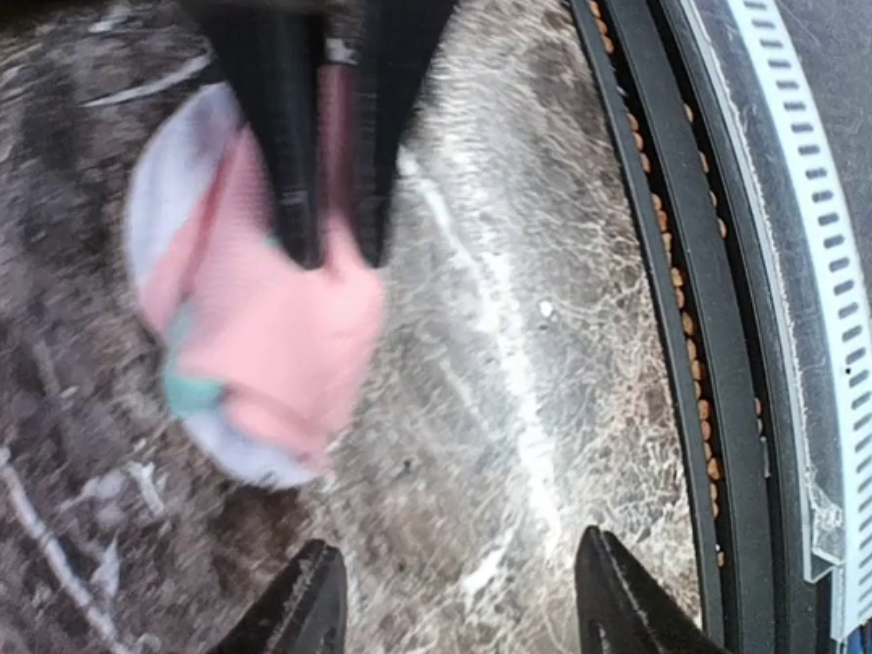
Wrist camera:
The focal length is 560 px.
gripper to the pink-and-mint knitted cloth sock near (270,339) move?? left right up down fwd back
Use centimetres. It needs 4.1 cm to the left, 2.6 cm up and 3.7 cm forward.
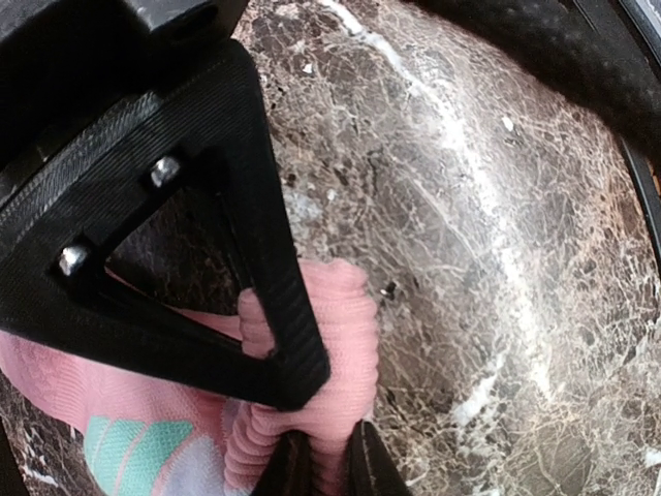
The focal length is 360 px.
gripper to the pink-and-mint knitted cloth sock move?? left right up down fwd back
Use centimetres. It needs 5.6 cm to the left, 1.1 cm down and 0.2 cm forward.
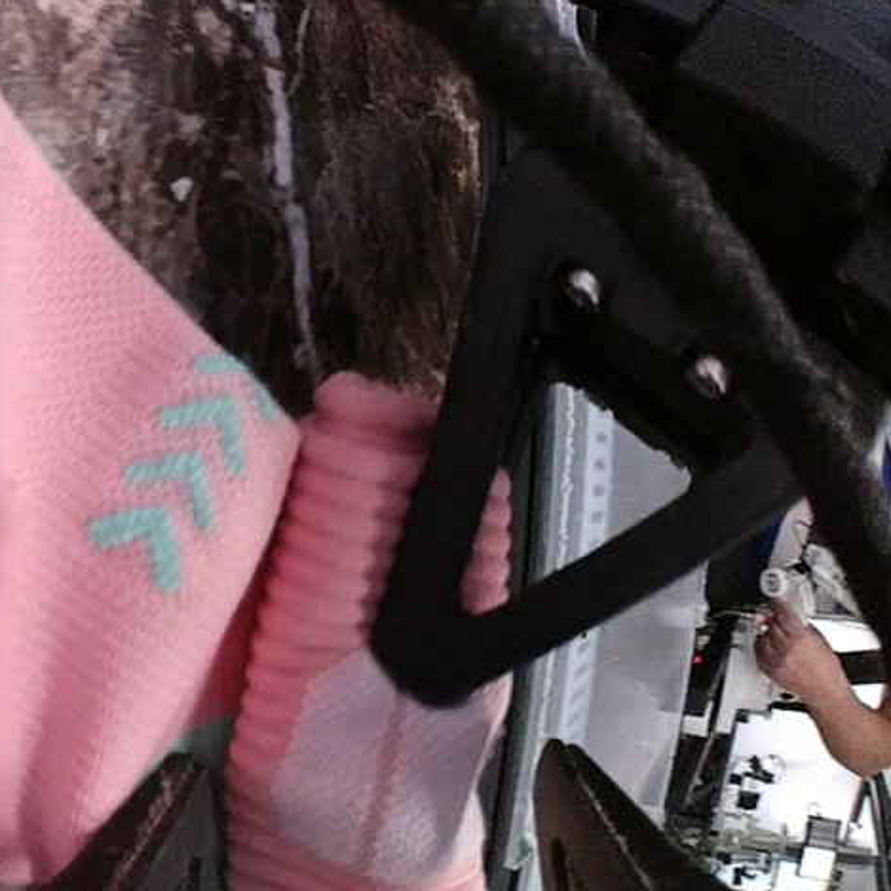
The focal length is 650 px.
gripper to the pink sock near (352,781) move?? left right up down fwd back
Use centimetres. It needs 0.4 cm to the left, 0.5 cm up and 0.4 cm back.
